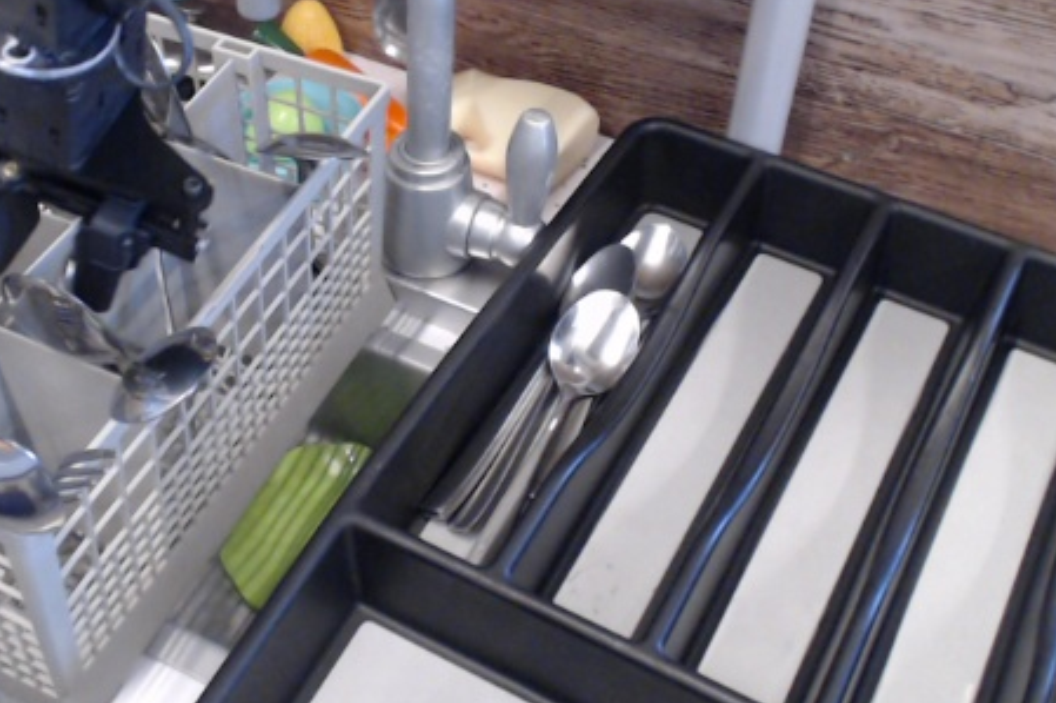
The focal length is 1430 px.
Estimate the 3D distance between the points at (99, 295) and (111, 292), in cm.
0.4
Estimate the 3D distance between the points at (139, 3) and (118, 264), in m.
0.089
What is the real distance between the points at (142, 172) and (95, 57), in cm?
4.7
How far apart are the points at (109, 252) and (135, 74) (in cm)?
5.4
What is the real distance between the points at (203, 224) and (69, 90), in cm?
6.6
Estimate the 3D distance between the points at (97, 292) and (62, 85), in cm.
9.2
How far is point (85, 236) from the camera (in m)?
0.427
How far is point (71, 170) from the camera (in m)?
0.411
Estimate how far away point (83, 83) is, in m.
0.388
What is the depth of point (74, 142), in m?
0.401
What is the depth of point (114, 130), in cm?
42.3
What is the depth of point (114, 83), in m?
0.411
